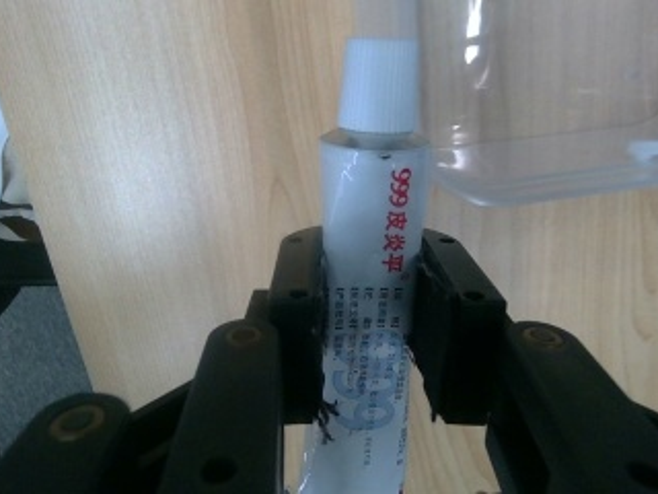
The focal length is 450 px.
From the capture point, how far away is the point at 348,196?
0.086 m

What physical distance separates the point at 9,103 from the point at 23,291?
0.805m

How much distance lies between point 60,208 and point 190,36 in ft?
0.362

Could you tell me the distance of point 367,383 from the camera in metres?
0.095

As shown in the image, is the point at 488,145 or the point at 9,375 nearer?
the point at 488,145

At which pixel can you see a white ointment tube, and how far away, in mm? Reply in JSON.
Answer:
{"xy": [369, 206], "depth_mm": 86}

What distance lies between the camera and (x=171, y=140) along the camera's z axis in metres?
0.225

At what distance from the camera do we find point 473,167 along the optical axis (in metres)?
0.247

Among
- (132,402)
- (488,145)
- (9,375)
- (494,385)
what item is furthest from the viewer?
(9,375)

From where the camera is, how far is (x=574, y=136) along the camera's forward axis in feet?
0.815

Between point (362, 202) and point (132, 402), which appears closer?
point (362, 202)

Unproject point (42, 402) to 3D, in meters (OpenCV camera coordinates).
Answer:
(-0.622, 0.337, 0.952)

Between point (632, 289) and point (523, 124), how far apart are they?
134 millimetres

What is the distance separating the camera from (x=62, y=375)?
935 mm

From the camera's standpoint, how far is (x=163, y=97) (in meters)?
0.218

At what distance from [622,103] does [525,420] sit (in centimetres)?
24.4

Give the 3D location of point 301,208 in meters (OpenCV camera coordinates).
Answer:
(-0.015, -0.021, 0.244)

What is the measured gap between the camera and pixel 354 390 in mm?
95
